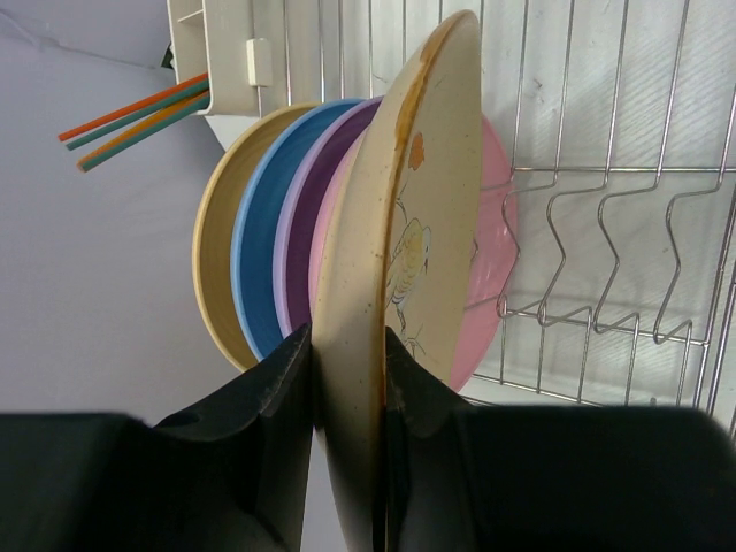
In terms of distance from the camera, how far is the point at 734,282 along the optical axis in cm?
28.6

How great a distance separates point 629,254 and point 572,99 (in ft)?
0.378

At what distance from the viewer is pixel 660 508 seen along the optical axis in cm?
2.9

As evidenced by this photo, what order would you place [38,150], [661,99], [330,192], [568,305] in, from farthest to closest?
1. [38,150]
2. [568,305]
3. [661,99]
4. [330,192]

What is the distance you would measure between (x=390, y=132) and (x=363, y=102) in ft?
0.470

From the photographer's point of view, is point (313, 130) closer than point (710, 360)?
Yes

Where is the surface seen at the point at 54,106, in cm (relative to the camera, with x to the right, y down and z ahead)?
(-29.1, -16.7, 41.8)

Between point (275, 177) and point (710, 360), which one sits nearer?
point (275, 177)

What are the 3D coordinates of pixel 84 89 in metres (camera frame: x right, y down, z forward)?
(-0.285, -0.198, 0.453)

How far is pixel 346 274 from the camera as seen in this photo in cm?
10.5

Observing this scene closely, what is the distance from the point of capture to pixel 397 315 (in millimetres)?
191

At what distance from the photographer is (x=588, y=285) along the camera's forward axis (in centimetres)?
33.1

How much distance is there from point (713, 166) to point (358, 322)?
0.965 ft

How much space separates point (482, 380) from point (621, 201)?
0.181m

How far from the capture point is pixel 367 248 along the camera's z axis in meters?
0.102

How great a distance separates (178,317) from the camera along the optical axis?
40.1 cm

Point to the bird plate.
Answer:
[398,230]

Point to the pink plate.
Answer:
(497, 242)

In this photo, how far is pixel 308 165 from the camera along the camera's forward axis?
0.217 m
